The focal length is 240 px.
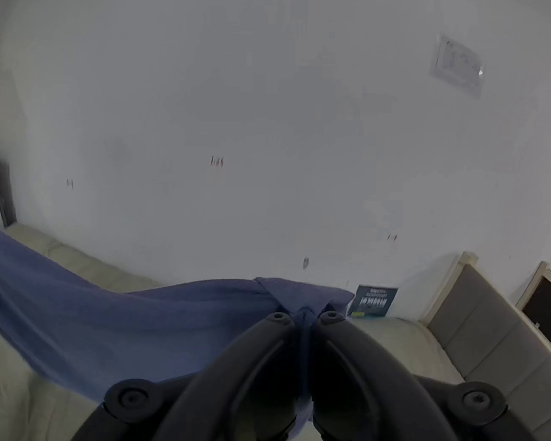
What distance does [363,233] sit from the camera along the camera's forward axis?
0.749 meters

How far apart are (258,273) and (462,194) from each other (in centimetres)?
78.2

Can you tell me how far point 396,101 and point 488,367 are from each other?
86.5 centimetres

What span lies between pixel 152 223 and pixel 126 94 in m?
0.434

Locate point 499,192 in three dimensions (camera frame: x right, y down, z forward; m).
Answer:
(0.874, -0.091, 0.659)

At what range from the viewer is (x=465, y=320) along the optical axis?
60.3 cm

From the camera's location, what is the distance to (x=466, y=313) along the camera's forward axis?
24.03 inches

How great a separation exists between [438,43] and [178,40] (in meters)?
0.799

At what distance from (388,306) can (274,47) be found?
3.299ft

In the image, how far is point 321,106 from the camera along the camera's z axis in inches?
23.81

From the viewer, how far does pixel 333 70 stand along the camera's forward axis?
56.1cm

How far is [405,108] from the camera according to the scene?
584 mm

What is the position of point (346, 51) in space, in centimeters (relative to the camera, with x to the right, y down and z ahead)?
(18.4, -46.8, 53.5)

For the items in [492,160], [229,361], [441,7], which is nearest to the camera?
[229,361]

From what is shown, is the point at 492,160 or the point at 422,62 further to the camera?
the point at 492,160

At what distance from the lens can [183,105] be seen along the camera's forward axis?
620mm

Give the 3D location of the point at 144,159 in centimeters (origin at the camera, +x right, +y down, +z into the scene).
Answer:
(-42.4, -18.5, 68.7)

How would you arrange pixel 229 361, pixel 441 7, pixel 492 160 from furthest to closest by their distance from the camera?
pixel 492 160 > pixel 441 7 > pixel 229 361

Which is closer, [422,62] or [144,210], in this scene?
[422,62]

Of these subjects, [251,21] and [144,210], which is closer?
[251,21]

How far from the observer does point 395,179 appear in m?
0.673

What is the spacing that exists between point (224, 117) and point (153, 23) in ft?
1.337

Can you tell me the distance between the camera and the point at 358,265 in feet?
2.620
